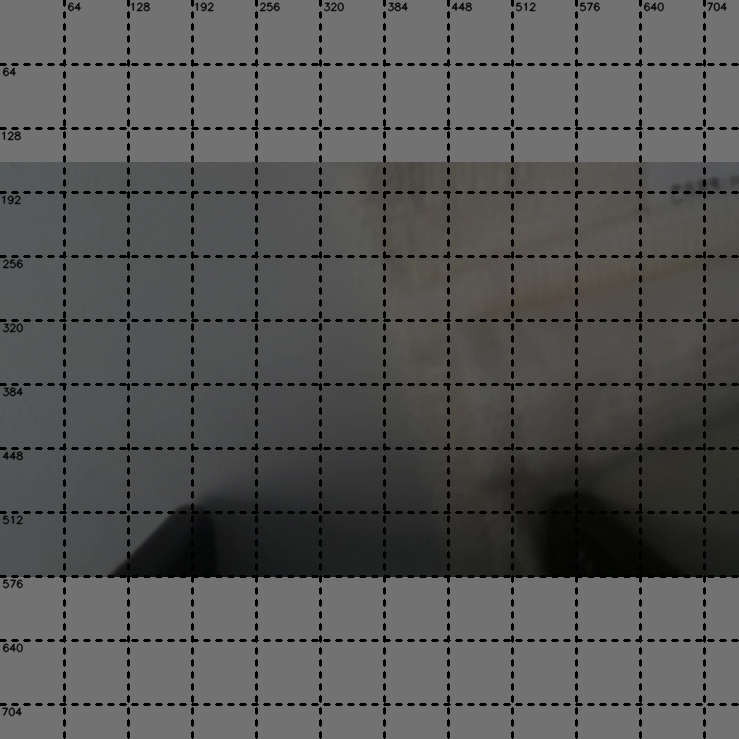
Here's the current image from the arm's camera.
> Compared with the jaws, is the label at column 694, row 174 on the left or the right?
right
